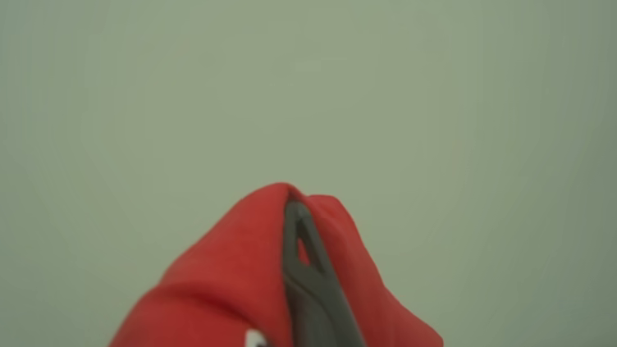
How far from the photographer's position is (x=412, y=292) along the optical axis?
597 mm

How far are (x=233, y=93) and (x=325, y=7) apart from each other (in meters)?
0.17

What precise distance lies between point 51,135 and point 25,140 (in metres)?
0.03

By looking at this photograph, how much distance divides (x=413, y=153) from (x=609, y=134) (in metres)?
0.35

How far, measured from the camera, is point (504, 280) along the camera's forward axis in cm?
63.1

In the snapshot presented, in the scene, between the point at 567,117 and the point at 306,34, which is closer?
the point at 306,34

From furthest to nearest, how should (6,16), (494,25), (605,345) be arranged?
(605,345), (494,25), (6,16)

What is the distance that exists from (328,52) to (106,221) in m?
0.36

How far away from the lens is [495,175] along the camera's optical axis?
0.61 meters

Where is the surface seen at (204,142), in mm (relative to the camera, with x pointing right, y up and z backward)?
(-135, 40, -519)

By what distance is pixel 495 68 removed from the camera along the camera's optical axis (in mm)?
601

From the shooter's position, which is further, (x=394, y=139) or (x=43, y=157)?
(x=394, y=139)

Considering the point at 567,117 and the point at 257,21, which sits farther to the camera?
the point at 567,117

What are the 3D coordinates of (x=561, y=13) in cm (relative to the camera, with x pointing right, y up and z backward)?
(37.5, 23.7, -61.2)

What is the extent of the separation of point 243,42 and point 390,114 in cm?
22.3

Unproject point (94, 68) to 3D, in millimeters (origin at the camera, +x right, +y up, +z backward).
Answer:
(-259, 127, -483)

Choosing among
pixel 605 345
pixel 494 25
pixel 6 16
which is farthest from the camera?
pixel 605 345

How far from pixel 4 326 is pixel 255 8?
516mm

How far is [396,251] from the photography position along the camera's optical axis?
1.929 feet

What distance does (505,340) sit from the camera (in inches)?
25.16

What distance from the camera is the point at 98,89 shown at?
48.6cm

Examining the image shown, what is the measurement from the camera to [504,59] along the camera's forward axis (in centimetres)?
60.2

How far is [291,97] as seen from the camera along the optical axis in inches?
21.29
